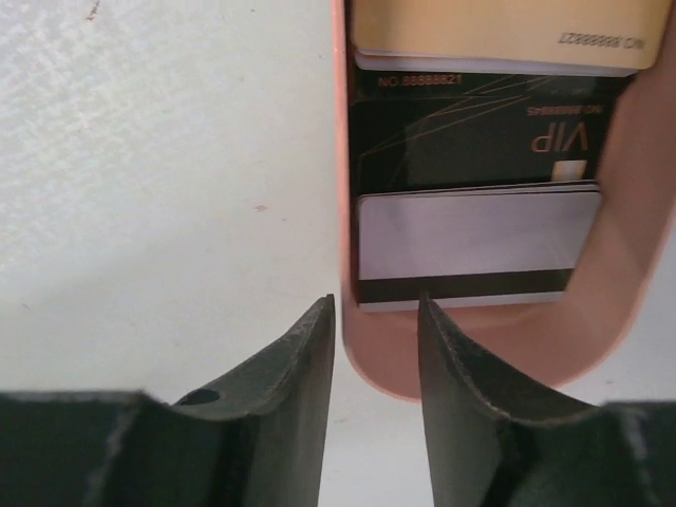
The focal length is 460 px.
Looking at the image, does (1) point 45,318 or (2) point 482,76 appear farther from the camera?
(1) point 45,318

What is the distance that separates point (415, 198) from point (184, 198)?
83 mm

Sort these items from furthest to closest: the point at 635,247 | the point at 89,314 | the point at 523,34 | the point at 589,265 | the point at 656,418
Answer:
the point at 89,314
the point at 589,265
the point at 635,247
the point at 523,34
the point at 656,418

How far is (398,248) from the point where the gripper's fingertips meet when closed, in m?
0.026

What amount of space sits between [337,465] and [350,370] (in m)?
0.077

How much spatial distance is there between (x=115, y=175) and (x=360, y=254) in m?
0.089

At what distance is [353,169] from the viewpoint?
14.8 centimetres

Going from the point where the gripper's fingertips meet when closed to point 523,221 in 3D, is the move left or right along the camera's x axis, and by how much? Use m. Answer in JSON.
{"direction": "right", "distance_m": 0.055}

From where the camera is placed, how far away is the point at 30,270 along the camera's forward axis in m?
0.184

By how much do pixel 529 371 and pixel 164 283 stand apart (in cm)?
14.8

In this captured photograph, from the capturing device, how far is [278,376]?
0.277 feet

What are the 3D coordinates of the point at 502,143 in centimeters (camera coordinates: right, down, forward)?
(5.4, -3.6, 14.4)

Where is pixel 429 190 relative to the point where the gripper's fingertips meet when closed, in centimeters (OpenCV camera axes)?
(1.9, -3.8, 0.4)

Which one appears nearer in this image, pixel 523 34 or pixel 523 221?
pixel 523 34

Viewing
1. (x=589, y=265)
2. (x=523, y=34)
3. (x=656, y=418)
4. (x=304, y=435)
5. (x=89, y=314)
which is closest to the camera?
(x=656, y=418)

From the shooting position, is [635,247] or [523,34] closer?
[523,34]

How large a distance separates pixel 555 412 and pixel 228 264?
0.143 m

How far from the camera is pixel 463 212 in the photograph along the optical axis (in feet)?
0.512

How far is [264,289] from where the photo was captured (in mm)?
192

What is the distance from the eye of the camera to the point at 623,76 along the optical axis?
0.431 feet

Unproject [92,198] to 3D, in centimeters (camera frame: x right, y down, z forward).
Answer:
(-8.6, -2.0, 16.8)

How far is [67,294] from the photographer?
191mm

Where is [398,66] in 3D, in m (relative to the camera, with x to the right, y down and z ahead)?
(0.017, -0.053, 0.127)

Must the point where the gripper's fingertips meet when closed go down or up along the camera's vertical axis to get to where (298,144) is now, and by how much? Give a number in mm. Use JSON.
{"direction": "up", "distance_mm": 55}

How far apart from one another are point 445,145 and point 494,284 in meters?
0.065

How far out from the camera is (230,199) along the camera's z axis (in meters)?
0.169

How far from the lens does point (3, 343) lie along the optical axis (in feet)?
0.667
